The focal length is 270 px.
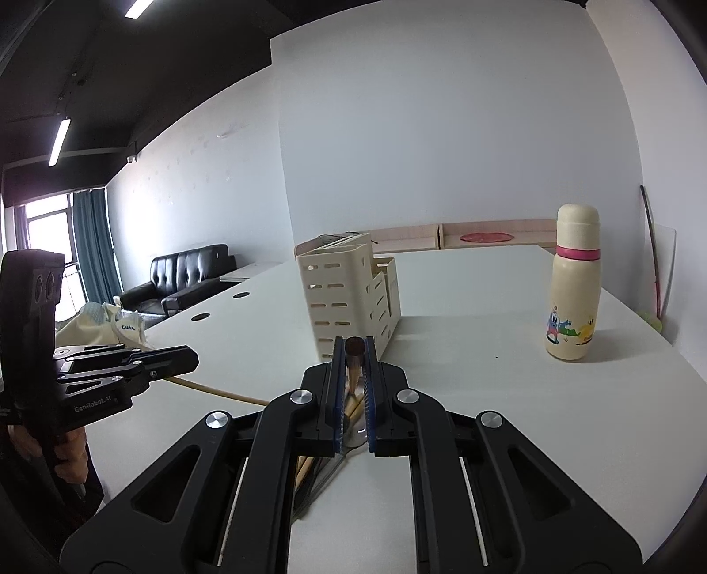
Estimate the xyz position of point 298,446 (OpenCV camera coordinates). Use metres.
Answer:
(-0.016, 0.049, 0.069)

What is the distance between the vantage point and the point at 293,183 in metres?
1.98

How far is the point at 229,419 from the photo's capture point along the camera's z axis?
69mm

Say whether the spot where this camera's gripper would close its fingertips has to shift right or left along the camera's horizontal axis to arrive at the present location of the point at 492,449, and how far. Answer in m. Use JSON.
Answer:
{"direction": "right", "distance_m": 0.037}

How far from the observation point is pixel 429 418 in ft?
0.23

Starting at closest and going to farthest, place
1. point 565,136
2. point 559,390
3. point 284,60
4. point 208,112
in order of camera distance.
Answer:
point 559,390, point 565,136, point 284,60, point 208,112

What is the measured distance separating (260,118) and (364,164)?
1.30 metres

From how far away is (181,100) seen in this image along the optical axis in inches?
96.30

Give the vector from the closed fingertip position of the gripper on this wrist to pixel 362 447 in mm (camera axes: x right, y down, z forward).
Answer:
(9, 123, 97)

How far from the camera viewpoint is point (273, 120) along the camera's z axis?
216.6 centimetres

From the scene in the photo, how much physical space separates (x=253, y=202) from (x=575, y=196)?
2735 millimetres

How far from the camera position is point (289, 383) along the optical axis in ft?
1.15

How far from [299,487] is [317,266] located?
24.8 cm

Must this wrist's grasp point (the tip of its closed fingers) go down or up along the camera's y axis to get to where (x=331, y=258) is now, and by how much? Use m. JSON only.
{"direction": "up", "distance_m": 0.062}

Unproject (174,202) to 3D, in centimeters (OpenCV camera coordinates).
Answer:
(-225.7, -99.3, 285.1)

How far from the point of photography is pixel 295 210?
2.03 metres

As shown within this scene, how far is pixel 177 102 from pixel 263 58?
1.46 metres

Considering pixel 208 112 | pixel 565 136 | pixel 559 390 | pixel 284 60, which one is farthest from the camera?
pixel 208 112

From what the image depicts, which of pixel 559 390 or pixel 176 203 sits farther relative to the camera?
pixel 176 203

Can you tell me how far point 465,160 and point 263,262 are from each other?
6.560 ft

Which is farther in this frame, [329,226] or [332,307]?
[329,226]

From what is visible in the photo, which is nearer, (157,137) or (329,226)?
(329,226)

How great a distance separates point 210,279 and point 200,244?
757mm

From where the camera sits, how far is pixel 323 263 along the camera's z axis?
0.33 meters

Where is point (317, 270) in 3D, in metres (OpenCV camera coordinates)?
(-0.043, -0.012, 0.337)

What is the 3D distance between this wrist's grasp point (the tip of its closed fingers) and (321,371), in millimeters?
33

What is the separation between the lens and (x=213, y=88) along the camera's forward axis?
226.9 cm
